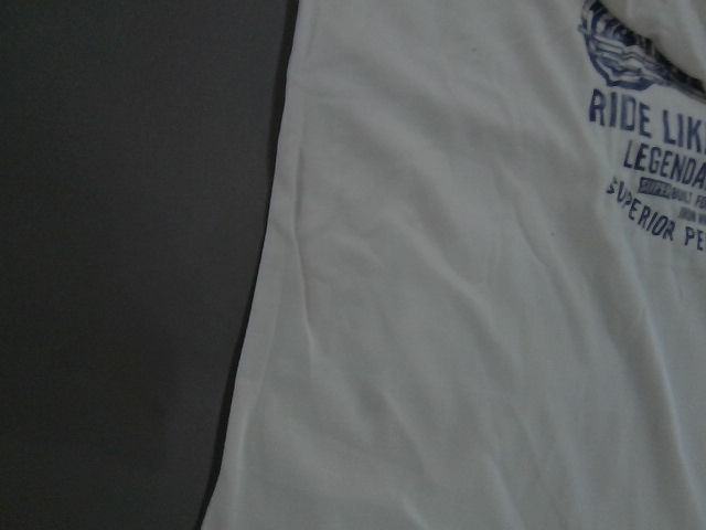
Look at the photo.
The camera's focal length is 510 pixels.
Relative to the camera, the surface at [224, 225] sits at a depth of 181 mm.
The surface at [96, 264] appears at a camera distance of 168 mm.
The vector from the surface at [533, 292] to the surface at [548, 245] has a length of 21 mm.
